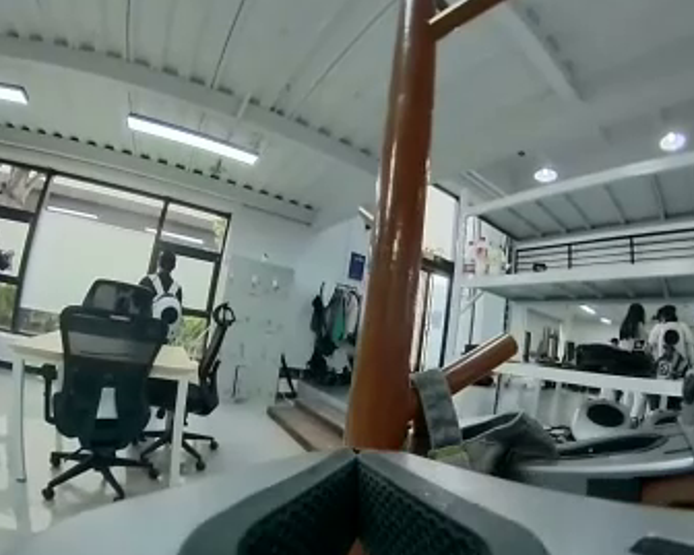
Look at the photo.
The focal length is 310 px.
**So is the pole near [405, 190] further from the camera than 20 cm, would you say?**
Nope.

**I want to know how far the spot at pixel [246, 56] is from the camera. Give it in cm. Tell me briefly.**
About 194 cm from the camera.

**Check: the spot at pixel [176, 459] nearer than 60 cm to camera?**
Nope.

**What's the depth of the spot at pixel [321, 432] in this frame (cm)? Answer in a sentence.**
It's 277 cm away.

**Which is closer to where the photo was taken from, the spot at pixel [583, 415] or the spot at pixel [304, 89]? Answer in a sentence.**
The spot at pixel [583, 415] is nearer.

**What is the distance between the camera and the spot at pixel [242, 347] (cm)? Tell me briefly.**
Roughly 373 cm.

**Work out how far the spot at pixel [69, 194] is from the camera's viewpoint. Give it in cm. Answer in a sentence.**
It's 321 cm away.

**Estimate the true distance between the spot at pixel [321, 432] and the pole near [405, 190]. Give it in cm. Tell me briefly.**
approx 304 cm

